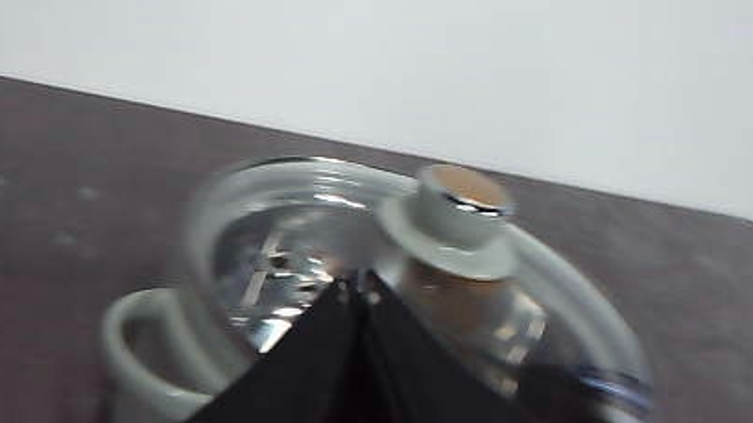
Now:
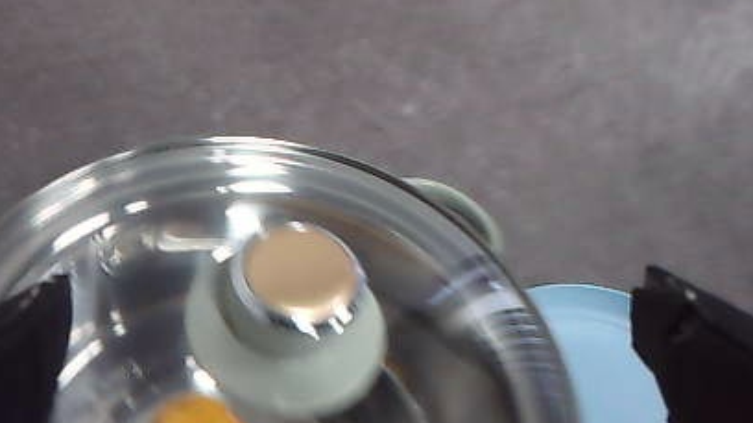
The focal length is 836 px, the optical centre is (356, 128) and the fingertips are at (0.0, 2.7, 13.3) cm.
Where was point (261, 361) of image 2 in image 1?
[430, 238]
